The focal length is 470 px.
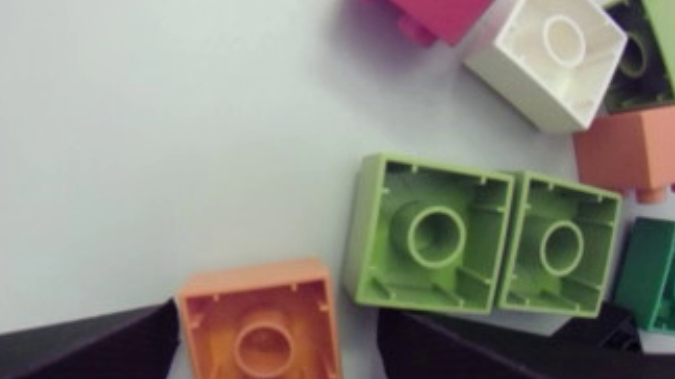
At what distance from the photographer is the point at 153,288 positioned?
112 mm

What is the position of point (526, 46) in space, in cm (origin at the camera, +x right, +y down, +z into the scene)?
(4.6, -3.4, 10.3)

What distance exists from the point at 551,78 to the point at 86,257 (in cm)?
12.5

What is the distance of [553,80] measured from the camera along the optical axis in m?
0.104

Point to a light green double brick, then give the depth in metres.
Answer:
(484,240), 0.103 metres

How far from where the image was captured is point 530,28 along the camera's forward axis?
0.103 m

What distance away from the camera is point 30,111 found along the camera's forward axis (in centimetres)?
10.5

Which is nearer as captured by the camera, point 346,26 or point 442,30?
point 442,30

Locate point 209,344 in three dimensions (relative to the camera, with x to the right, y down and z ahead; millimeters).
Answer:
(-27, 34, 97)

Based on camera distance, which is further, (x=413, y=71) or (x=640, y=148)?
(x=413, y=71)

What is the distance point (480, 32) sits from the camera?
0.399 ft

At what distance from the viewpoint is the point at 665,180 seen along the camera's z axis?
97 millimetres

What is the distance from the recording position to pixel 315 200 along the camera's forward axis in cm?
11.7

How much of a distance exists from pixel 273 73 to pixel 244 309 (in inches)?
2.25

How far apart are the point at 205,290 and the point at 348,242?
0.038 metres

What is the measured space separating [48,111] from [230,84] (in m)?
0.049

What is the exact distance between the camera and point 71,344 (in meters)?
0.058

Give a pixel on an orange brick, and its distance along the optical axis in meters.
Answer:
(261,342), 0.098 meters
